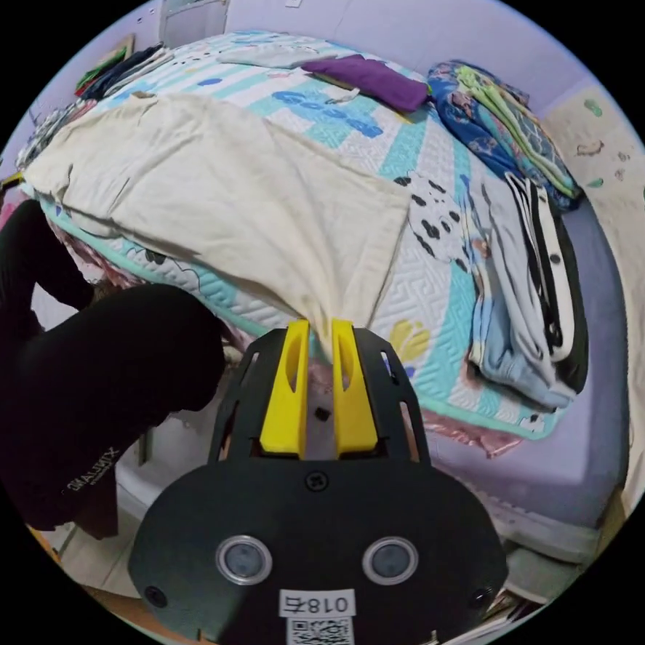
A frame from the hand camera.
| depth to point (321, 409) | 64.9 cm |
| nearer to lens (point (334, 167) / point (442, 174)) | Point (334, 167) |
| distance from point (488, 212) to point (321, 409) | 67.4 cm |
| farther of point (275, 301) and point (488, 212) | Point (488, 212) |
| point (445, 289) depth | 21.0 cm |
